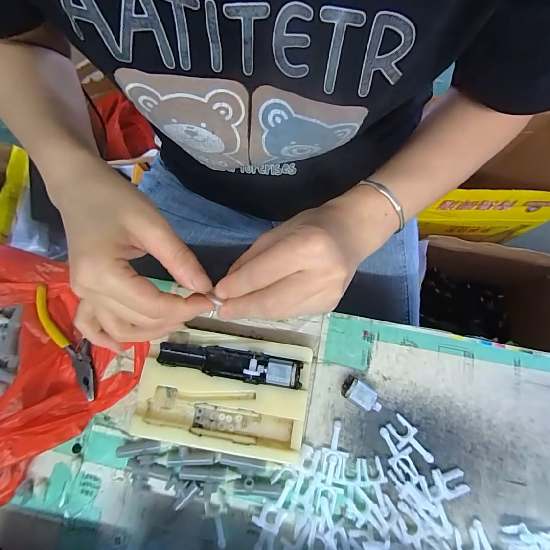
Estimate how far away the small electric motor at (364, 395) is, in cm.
26.2
